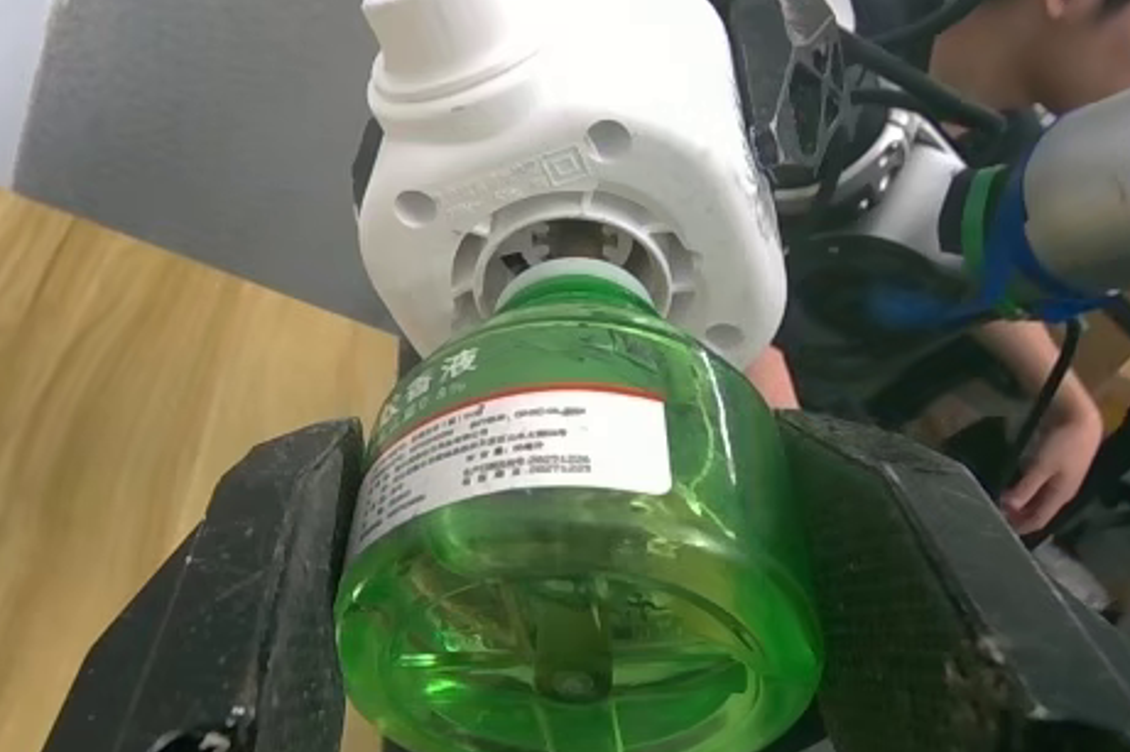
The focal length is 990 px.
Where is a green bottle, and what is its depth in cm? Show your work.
Pixel: (574, 608)
Edge pixels: (344, 573), (787, 488)
Size in the image = sqrt((787 - 344)^2 + (573 - 488)^2) = 451 px
Real size ≈ 3.8 cm
Depth = focal length * real size / size in the image = 990 * 3.8 / 451 = 8.3 cm
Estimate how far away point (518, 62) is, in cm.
11.2
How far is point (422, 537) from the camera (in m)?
0.08
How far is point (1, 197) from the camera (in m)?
0.55
